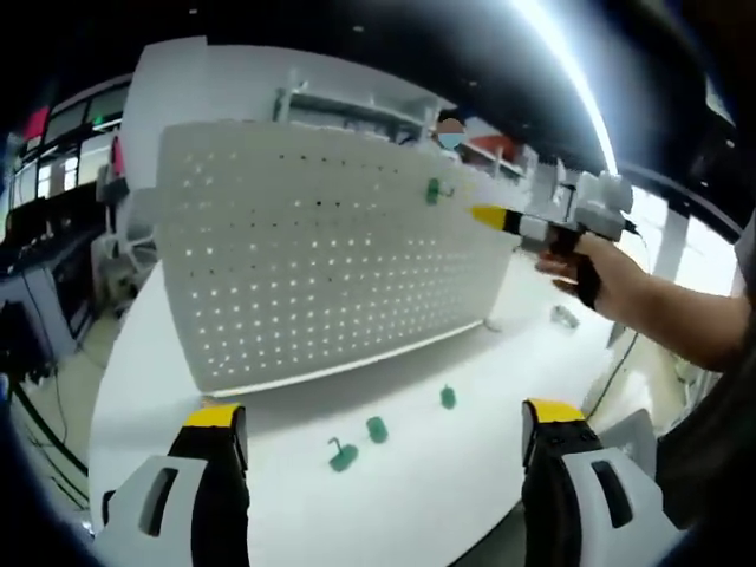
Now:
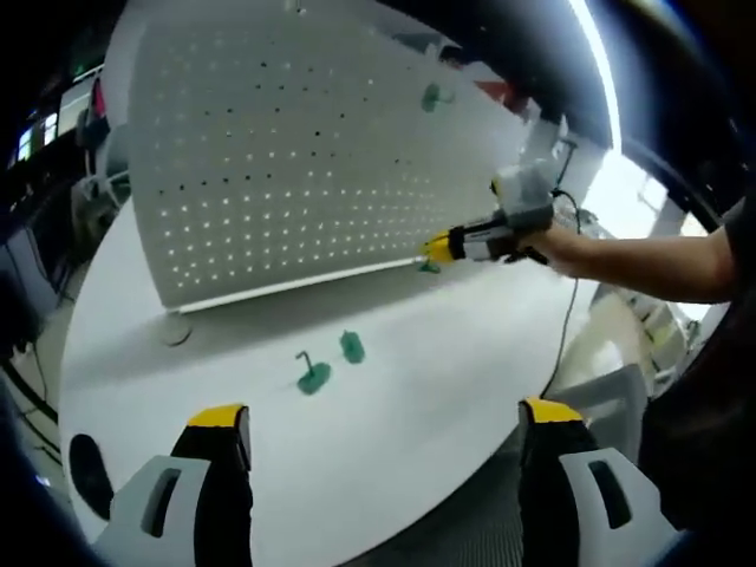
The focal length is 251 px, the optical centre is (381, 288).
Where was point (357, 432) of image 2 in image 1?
[383, 502]
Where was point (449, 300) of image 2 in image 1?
[465, 377]
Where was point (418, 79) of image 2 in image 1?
[419, 176]
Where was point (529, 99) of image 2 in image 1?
[525, 146]
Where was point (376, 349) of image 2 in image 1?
[399, 429]
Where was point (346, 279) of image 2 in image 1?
[368, 366]
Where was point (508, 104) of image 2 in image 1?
[506, 155]
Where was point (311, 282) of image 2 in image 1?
[335, 371]
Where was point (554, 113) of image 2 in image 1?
[550, 156]
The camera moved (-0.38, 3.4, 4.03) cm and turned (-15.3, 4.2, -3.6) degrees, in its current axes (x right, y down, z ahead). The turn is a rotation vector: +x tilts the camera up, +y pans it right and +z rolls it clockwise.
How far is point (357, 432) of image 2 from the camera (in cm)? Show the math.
In image 1: (383, 502)
Lens distortion: too large to triangulate
Depth by eye ~ 23.7 cm
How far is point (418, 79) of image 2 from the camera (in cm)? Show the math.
In image 1: (419, 176)
Lens distortion: too large to triangulate
Depth by eye ~ 24.8 cm
